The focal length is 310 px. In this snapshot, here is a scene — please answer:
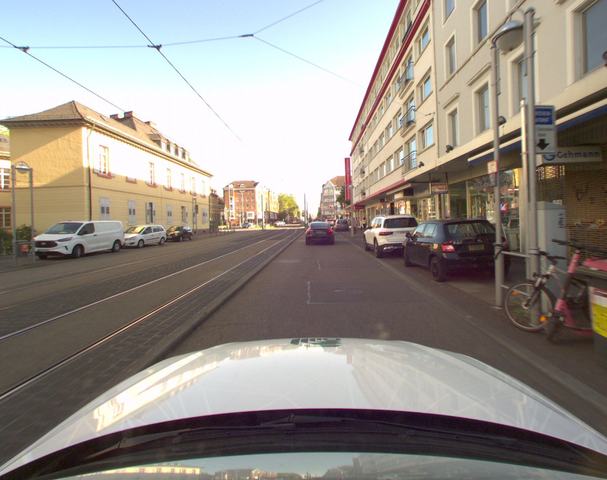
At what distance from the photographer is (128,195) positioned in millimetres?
27433

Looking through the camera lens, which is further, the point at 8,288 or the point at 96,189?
the point at 96,189

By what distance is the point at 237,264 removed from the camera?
1087 centimetres

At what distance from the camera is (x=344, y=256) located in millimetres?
12799

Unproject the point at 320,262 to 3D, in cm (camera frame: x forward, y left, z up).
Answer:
(1118, -61, -79)

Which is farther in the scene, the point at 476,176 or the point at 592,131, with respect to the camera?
the point at 476,176

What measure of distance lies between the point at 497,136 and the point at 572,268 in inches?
101

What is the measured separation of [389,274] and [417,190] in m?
12.0

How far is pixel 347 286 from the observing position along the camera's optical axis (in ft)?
23.2

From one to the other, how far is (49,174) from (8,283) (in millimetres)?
16934

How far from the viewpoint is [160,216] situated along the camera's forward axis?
33.0 metres

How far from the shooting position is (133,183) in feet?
92.6

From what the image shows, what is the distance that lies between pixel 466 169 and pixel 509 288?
9971mm

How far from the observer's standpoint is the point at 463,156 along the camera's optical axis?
9.81 m

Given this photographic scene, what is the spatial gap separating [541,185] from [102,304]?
11.2 meters

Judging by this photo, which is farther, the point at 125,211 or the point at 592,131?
the point at 125,211

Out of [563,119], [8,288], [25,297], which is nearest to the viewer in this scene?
[563,119]

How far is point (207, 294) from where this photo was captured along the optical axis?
20.6 feet

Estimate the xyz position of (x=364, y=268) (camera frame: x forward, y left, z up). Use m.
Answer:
(9.56, -1.89, -0.87)

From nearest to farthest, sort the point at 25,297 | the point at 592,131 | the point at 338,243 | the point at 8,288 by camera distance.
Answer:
the point at 592,131 < the point at 25,297 < the point at 8,288 < the point at 338,243

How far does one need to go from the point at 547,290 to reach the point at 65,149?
92.0 ft

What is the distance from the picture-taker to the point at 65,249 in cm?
1575

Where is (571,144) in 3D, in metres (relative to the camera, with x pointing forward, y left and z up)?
(6.61, -6.00, 2.10)
